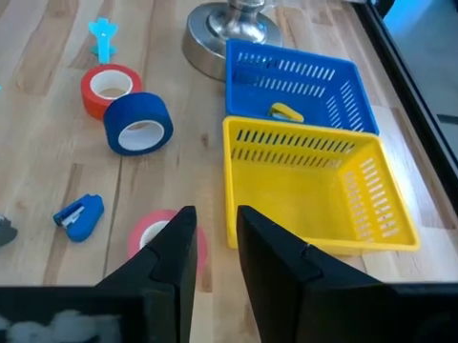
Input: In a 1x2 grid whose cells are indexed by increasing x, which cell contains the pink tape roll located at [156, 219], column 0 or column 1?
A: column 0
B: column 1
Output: A
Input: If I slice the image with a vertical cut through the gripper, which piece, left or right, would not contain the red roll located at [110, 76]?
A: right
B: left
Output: A
